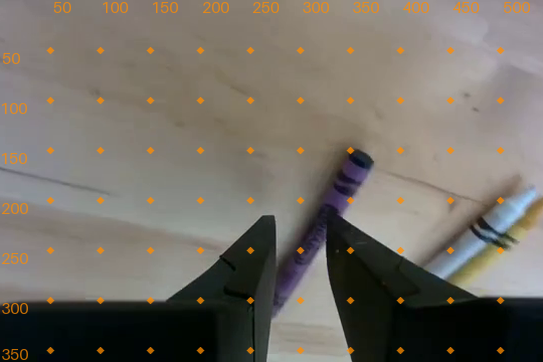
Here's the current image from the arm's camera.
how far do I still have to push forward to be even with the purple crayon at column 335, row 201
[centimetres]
0.8 centimeters

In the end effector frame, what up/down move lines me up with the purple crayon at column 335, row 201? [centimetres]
Up 0.8 centimeters

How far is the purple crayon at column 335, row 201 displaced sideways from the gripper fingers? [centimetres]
Right 1.0 centimeters

